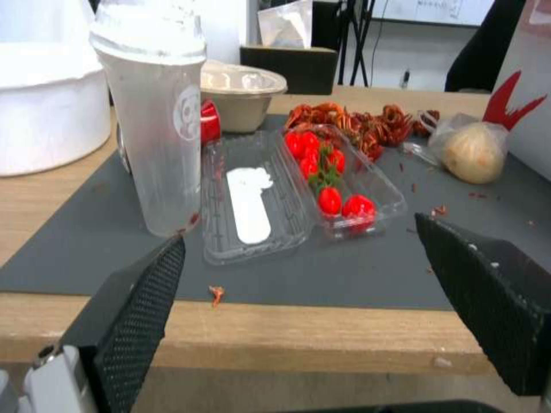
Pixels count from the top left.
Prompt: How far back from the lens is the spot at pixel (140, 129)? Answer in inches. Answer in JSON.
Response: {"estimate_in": 9.1}

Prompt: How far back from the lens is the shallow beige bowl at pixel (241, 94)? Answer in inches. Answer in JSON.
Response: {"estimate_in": 16.5}

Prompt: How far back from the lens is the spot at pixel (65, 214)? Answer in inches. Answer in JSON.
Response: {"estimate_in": 11.7}

